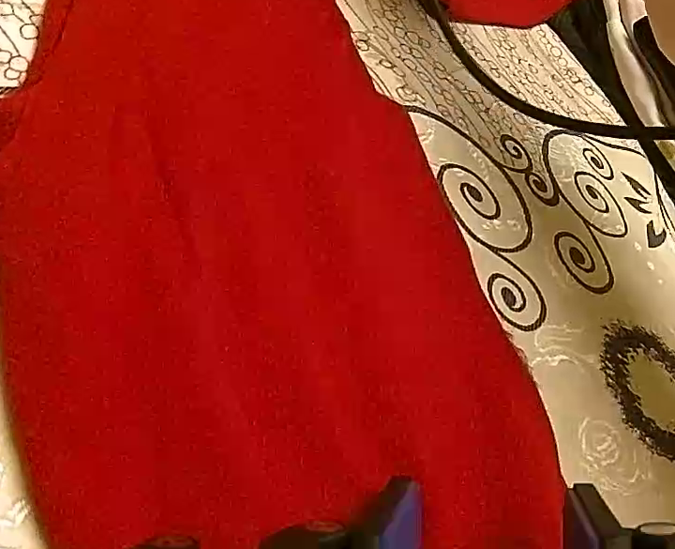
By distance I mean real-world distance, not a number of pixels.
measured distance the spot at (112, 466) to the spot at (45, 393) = 0.8 inches
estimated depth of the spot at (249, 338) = 6.8 inches
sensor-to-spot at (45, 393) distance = 5.3 inches
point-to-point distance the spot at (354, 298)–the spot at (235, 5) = 5.3 inches
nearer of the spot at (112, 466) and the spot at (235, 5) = the spot at (112, 466)
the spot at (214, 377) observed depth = 6.3 inches
